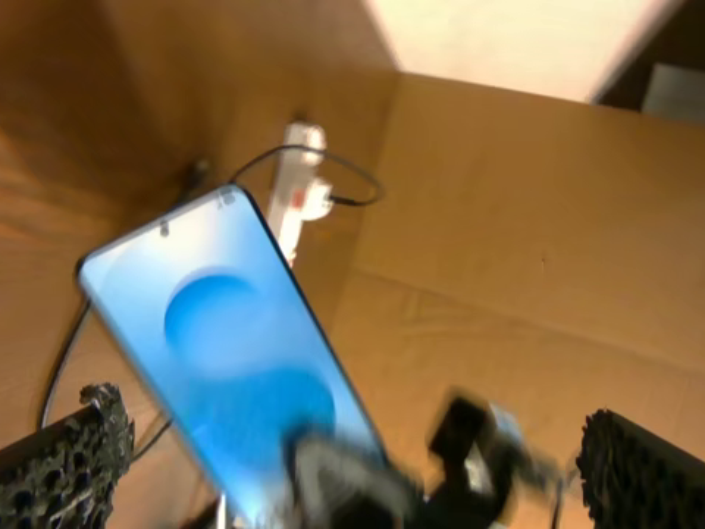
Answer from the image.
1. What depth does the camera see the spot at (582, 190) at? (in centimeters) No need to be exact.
87
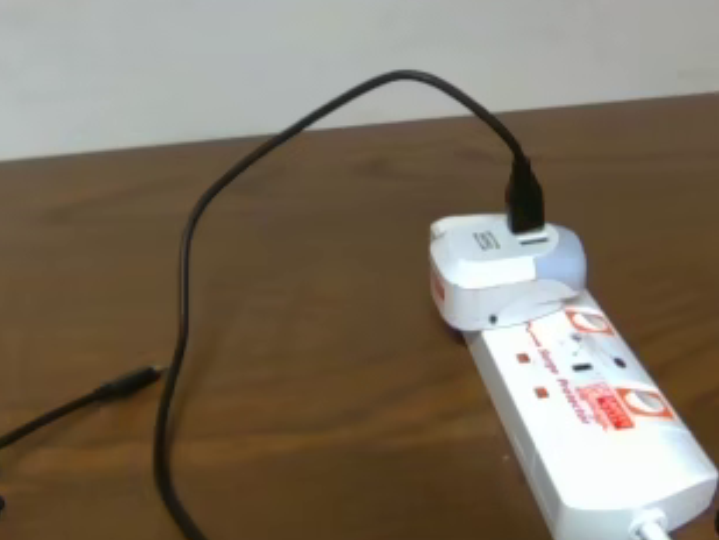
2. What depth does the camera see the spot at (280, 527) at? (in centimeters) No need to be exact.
29
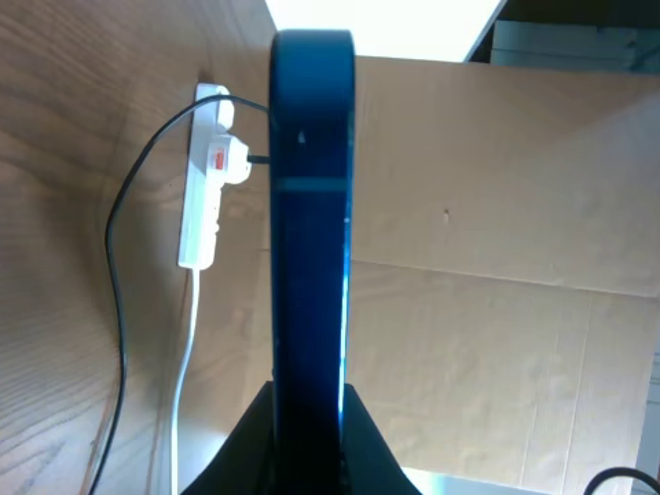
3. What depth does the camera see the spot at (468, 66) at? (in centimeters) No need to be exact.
90
